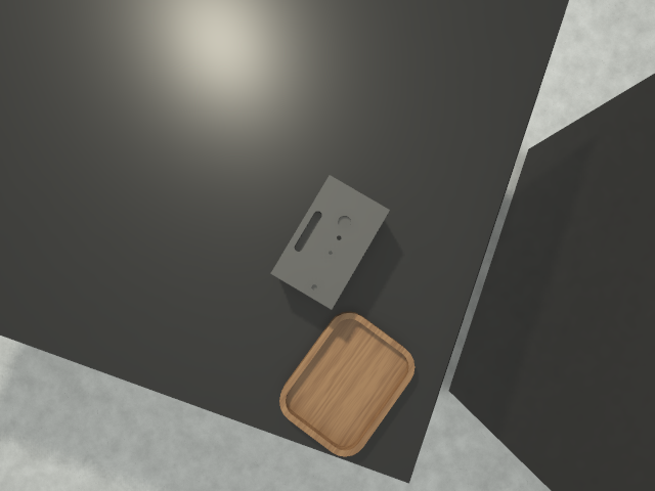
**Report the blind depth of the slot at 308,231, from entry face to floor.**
Roughly 1.2 cm.

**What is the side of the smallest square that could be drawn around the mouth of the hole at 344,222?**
Roughly 1.6 cm.

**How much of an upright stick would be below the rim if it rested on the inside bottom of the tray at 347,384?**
Roughly 1.3 cm.

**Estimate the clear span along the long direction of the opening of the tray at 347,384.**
Roughly 14.3 cm.

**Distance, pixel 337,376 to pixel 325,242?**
Roughly 17.9 cm.

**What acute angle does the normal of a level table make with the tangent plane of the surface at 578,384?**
Roughly 0°.

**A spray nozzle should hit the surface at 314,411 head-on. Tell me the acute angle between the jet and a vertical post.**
Roughly 0°.

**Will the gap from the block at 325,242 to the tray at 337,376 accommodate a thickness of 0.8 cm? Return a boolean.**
True

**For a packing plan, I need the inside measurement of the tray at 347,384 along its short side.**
Roughly 10.8 cm.

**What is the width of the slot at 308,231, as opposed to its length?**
Roughly 1.0 cm.

